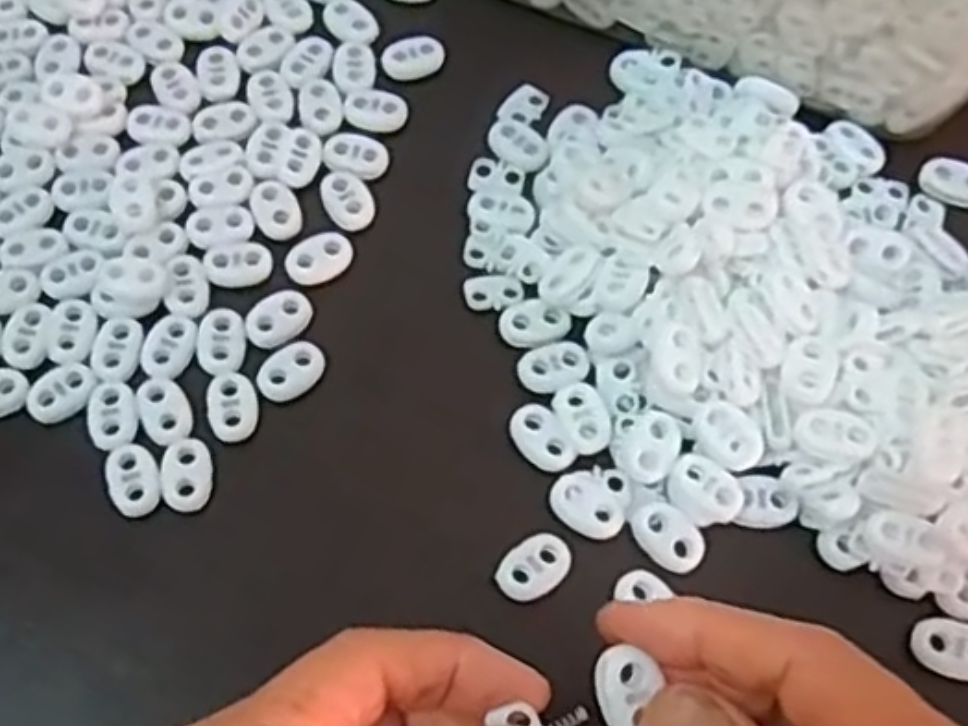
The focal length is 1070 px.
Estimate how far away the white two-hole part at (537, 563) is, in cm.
30.9
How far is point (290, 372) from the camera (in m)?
0.33
